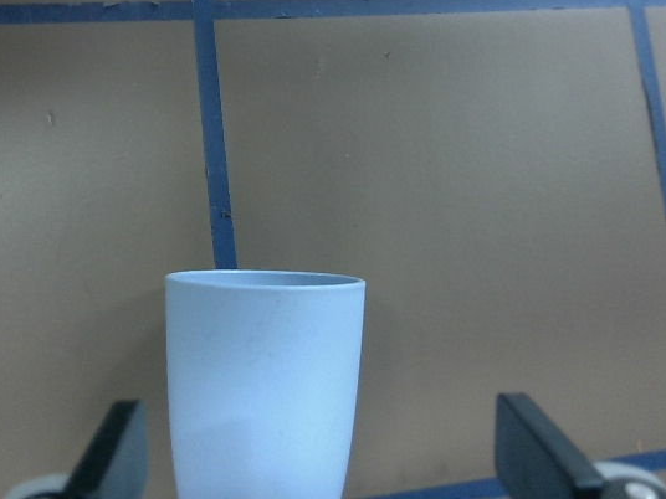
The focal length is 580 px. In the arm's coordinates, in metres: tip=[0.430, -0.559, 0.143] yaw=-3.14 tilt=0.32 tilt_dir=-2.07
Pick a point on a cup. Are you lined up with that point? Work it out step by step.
Cup: pixel (264, 344)
Going straight down, the gripper lands at: (282, 383)
Offset right in the picture ≈ -0.007 m
Offset up in the picture ≈ 0.015 m
Picture right, in the arm's axes = (cos(yaw), sin(yaw)) = (cos(-3.14), sin(-3.14)) = (-1.000, -0.002)
Picture up, in the arm's axes = (-sin(yaw), cos(yaw)) = (0.002, -1.000)
Move = offset right · picture right + offset up · picture up = -0.007 · (-1.000, -0.002) + 0.015 · (0.002, -1.000) = (0.007, -0.015) m
New position = tip + move = (0.430, -0.559) + (0.007, -0.015) = (0.437, -0.574) m
Length of the move = √(0.007² + (-0.015)²) = 0.017 m
Lined up (within 0.02 m)? 0.017 < 0.02, so yes
